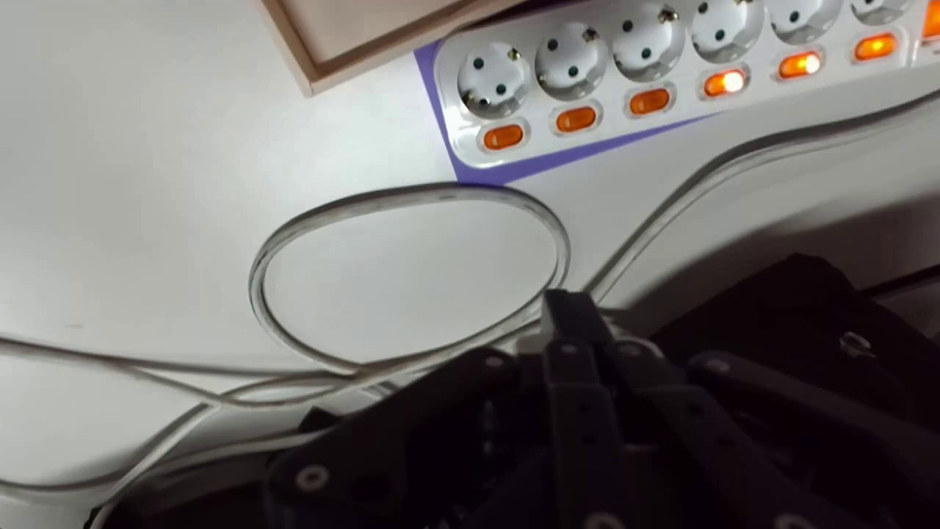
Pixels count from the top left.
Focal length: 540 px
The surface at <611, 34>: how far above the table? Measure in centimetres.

3.7 cm

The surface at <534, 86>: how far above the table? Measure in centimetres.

4.2 cm

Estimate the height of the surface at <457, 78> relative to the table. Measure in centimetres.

4.0 cm

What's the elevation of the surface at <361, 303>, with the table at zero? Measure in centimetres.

0.0 cm

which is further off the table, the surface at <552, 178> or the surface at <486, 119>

The surface at <486, 119>

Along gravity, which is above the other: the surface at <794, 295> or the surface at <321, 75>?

The surface at <794, 295>

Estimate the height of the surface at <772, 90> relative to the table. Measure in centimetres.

4.0 cm

